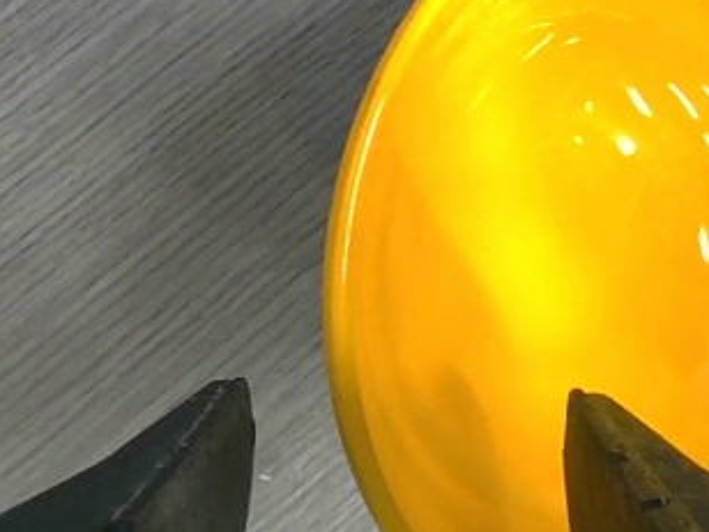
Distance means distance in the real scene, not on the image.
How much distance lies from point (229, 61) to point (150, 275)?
0.046 metres

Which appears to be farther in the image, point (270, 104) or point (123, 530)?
point (270, 104)

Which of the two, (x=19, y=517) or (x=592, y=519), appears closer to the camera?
(x=19, y=517)

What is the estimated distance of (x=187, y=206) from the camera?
20.6 centimetres

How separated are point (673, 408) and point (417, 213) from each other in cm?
6.7

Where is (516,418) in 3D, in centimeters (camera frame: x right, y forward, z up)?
(2.8, 16.9, -2.6)

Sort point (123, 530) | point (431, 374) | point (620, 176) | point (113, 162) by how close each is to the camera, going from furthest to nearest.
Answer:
point (113, 162)
point (620, 176)
point (431, 374)
point (123, 530)

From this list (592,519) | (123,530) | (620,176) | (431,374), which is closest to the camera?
(123,530)

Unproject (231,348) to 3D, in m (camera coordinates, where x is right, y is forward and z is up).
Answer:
(-0.026, 0.212, -0.018)

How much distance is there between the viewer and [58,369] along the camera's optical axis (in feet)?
0.672

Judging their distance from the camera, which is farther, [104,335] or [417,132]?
[104,335]

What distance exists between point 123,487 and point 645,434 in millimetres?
61

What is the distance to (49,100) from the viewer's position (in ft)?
0.646

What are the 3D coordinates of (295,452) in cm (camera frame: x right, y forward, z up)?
(-1.3, 21.9, -4.1)

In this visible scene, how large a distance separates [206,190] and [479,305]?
0.221 feet

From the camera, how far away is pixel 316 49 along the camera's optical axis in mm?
207

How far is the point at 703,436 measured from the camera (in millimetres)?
187

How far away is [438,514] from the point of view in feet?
0.485

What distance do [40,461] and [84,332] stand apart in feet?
0.093

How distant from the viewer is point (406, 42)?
132mm

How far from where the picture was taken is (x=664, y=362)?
7.29 inches

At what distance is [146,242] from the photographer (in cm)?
20.5
